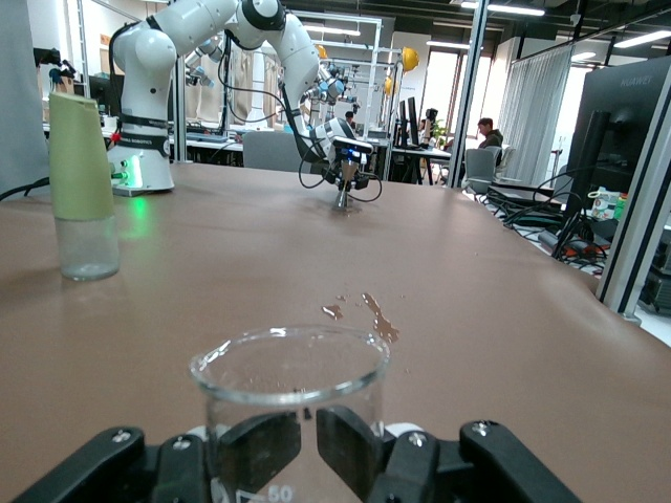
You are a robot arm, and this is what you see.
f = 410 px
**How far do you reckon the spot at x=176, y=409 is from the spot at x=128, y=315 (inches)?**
7.2

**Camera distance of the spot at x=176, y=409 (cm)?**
33.5

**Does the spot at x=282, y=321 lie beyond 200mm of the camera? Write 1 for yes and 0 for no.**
1

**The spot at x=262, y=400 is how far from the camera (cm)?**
9.7

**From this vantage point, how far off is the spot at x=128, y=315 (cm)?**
47.1

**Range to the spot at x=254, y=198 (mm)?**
1155

